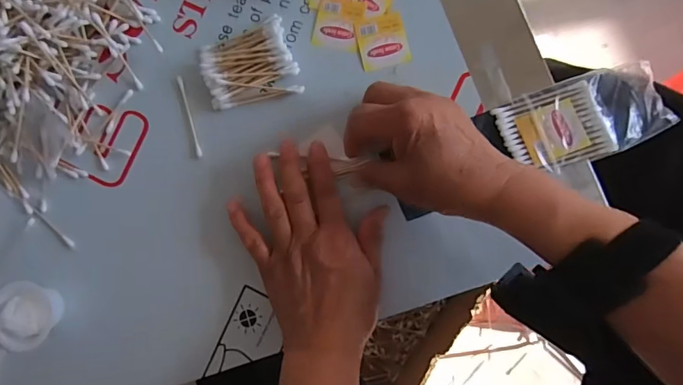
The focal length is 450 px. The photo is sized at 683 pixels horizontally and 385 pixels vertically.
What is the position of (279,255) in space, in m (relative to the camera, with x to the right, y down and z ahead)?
(-0.048, 0.048, 0.344)

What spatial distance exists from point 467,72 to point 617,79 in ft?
0.363

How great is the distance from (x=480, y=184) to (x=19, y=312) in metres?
0.366

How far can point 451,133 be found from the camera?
292mm

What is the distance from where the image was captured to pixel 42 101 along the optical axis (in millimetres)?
366

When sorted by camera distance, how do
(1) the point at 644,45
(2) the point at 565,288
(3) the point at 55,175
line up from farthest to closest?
(1) the point at 644,45 → (3) the point at 55,175 → (2) the point at 565,288

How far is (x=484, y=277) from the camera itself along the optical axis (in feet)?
1.172

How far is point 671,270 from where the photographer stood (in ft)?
0.803

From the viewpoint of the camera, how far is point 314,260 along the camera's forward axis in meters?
0.332

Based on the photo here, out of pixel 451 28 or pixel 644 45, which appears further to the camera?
pixel 644 45

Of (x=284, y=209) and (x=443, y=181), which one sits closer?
(x=443, y=181)

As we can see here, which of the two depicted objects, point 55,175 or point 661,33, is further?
point 661,33

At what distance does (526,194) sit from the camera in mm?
279

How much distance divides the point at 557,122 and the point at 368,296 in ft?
0.644

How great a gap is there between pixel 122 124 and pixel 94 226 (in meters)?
0.092

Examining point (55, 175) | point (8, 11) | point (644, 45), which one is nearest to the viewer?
point (8, 11)

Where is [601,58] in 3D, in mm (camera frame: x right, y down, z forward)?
(453, -235, 802)

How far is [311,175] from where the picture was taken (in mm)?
356

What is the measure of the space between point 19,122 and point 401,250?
1.135ft

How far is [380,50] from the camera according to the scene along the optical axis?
0.370 m

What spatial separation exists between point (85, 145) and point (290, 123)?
182 mm

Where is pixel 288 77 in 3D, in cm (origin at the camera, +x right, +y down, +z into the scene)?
(-4.4, -9.7, 37.2)

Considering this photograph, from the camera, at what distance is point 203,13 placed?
383mm
